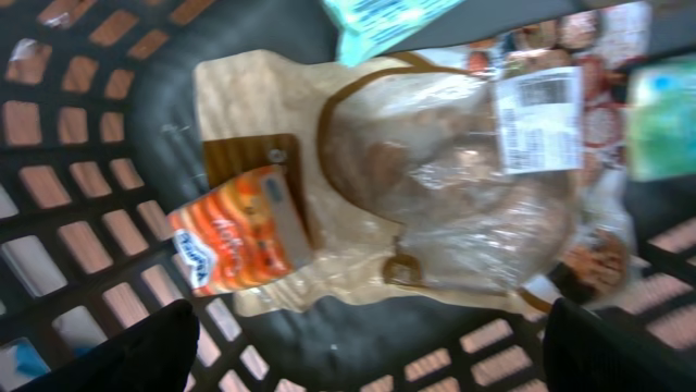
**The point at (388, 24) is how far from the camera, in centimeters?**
Approx. 17.2 cm.

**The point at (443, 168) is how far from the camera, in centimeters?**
Approx. 18.5 cm.

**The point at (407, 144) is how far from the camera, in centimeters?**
Approx. 18.9 cm.

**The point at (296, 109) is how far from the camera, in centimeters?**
Approx. 18.9 cm.

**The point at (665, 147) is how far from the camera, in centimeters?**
Approx. 16.5 cm.

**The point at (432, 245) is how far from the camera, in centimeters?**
Approx. 19.1 cm.

